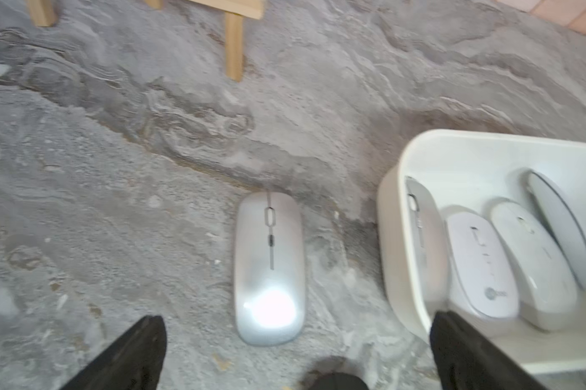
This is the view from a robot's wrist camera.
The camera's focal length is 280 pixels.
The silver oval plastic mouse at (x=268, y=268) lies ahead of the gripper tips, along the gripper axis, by 9.2 centimeters.
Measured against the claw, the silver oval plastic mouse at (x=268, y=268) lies left.
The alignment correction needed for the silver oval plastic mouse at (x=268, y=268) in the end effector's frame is 2.2 centimeters to the left and 7.2 centimeters down.
